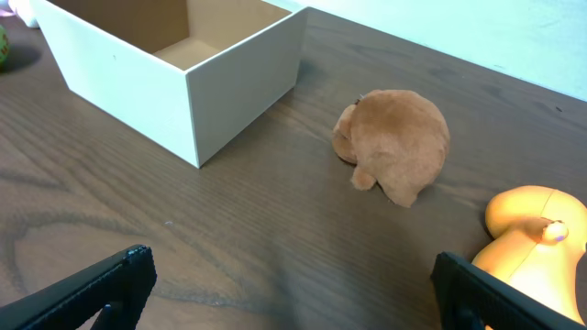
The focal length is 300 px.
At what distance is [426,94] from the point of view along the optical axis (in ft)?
1.409

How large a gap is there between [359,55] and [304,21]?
0.185m

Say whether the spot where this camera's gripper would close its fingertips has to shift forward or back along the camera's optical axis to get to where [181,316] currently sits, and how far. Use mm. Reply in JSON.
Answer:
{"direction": "forward", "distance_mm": 100}

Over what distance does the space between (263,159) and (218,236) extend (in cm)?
9.2

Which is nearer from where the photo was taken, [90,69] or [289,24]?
[90,69]

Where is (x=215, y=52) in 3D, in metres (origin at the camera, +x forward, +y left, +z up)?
(0.415, 0.105, 0.155)

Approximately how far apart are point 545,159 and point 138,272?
459mm

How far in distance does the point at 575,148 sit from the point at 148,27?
574 mm

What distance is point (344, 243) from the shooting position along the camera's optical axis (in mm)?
249

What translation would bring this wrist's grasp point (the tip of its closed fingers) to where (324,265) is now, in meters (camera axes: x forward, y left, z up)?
(0.139, -0.026, -0.045)

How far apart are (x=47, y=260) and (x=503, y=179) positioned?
43.1cm

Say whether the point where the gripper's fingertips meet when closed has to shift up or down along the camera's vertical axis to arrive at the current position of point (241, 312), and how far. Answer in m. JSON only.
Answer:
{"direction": "down", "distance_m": 0.066}

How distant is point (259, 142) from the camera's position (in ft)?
1.026

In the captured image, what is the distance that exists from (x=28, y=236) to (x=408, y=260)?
29.2cm

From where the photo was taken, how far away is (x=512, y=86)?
48.7 centimetres

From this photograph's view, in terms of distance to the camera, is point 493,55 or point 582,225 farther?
point 493,55

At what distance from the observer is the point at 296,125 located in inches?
13.43

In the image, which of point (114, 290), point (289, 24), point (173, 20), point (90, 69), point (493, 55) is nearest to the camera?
point (114, 290)

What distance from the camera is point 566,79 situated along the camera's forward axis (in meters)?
0.480

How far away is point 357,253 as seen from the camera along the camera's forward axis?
0.244 m

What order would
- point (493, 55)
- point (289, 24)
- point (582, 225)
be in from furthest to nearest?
point (493, 55) > point (289, 24) > point (582, 225)

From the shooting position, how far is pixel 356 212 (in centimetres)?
27.2

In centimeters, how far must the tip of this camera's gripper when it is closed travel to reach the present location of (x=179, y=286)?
14.6

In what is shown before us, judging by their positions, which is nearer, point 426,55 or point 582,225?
point 582,225

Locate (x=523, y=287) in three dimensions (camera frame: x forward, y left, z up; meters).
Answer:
(0.190, -0.150, -0.080)

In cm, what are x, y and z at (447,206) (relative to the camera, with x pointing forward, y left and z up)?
(29.3, -15.4, -4.2)

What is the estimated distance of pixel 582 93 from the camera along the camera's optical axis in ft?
1.583
